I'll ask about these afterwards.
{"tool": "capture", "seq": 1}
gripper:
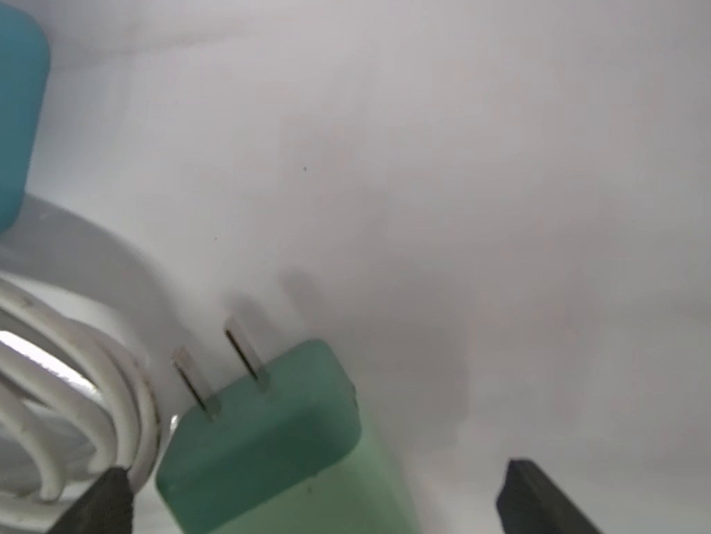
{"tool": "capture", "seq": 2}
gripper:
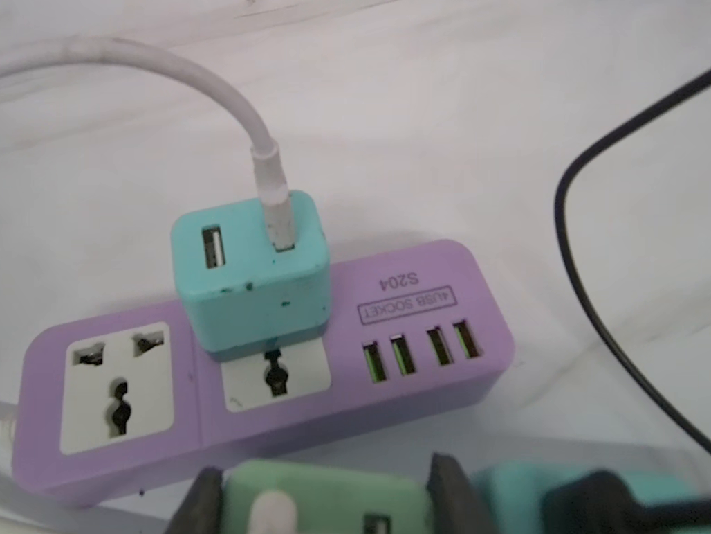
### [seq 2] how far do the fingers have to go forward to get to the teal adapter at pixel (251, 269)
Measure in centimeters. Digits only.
4.0

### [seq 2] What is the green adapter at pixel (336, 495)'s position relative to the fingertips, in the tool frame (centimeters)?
0.5 to the right / 1.0 up / 0.6 back

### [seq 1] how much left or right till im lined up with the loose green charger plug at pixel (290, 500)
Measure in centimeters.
0.3 to the left

